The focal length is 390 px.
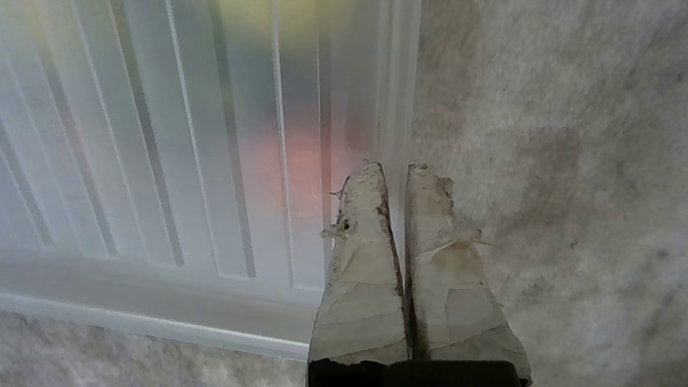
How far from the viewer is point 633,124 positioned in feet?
0.65

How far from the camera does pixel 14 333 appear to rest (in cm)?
36.9

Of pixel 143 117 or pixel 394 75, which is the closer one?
pixel 394 75

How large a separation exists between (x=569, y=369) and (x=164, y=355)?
345 mm

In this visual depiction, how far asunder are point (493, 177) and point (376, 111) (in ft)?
0.27

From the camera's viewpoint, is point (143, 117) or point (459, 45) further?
point (143, 117)

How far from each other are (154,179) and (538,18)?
0.793 ft

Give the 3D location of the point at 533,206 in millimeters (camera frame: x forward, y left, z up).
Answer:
(230, -116, -8)

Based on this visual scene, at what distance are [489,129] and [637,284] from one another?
0.15 m

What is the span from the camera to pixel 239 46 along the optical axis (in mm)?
203

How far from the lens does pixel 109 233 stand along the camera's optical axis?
288mm

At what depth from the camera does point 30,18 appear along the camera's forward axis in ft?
0.70

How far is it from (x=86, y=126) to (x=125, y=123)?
2.8 cm

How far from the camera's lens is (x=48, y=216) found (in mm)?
290

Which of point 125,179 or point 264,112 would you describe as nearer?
point 264,112

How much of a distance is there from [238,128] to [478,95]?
136 millimetres

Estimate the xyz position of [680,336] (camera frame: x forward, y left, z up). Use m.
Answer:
(0.260, -0.241, -0.102)

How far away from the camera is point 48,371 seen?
391 mm

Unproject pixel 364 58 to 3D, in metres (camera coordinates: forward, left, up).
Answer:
(0.194, -0.011, 0.068)

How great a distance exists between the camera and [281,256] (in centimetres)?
27.1

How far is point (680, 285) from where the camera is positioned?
241 mm
